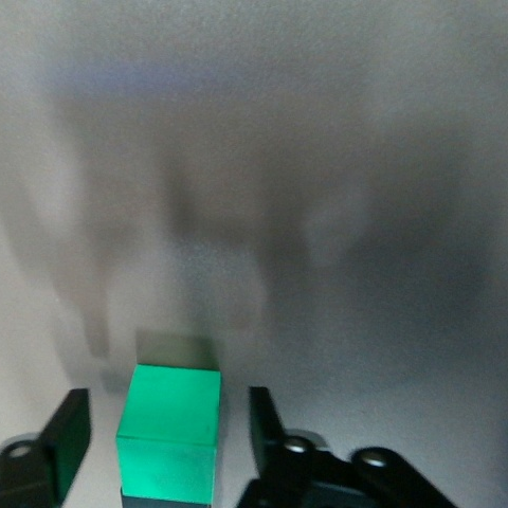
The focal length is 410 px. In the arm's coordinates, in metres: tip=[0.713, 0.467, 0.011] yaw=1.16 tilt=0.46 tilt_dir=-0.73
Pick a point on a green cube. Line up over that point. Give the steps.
Green cube: at (166, 436)
Where the gripper would land: (169, 404)
Error right in the image ≈ 0.004 m
Error up in the image ≈ 0.014 m, ignoring height (the point only appears below the landing spot because of the viewpoint)
Image right, in the arm's axes = (cos(yaw), sin(yaw)) = (cos(1.16), sin(1.16)) = (0.399, 0.917)
Image up, in the arm's axes = (-sin(yaw), cos(yaw)) = (-0.917, 0.399)
Move = error right · image right + error up · image up = 0.004 · (0.399, 0.917) + 0.014 · (-0.917, 0.399) = (-0.011, 0.009) m
Goal = tip + move = (0.713, 0.467) + (-0.011, 0.009) = (0.702, 0.476) m
Length of the move = √((-0.011)² + 0.009²) = 0.014 m
Lined up before the move (within 0.02 m)? 0.014 < 0.02, so yes
